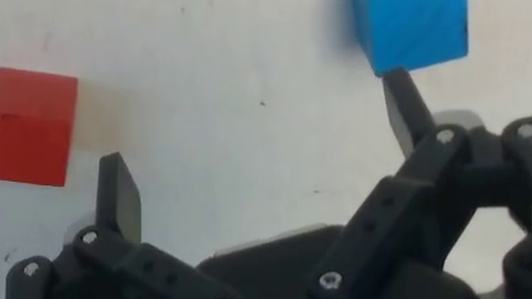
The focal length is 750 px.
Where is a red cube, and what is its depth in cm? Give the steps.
Pixel: (30, 126)
Endpoints: (21, 181), (34, 72)
Apparent size = √((34 - 21)² + (181 - 72)²) = 110 px
Real size ≈ 6.7 cm
Distance from the camera = focal length · real size / apparent size = 750 · 6.7 / 110 = 45.7 cm
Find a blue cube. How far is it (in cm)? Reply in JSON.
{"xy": [407, 6], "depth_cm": 38.4}
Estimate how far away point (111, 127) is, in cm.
48.5
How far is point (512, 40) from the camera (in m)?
0.453
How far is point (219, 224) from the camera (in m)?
0.537
